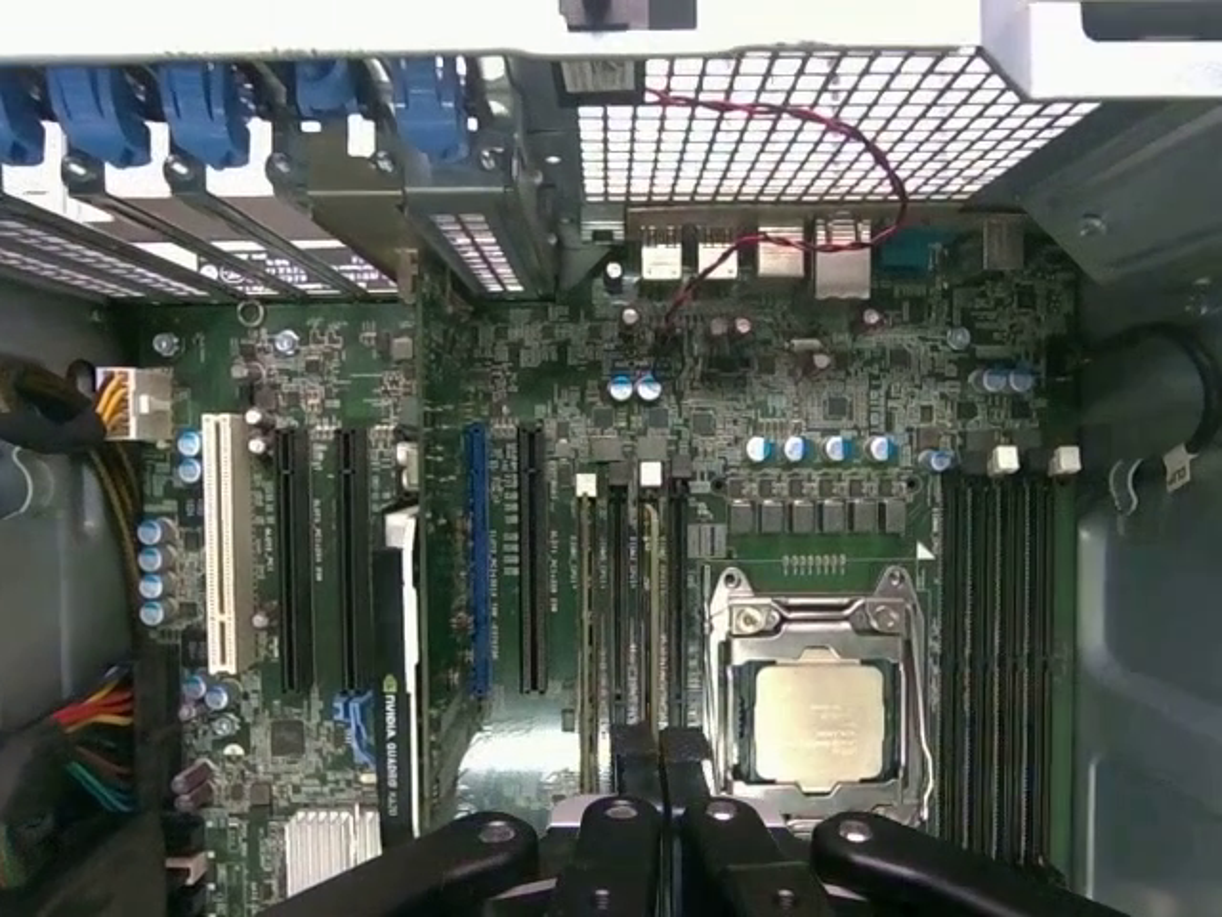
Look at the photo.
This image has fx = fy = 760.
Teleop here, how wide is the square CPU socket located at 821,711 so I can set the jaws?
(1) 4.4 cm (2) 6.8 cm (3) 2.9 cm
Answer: 1
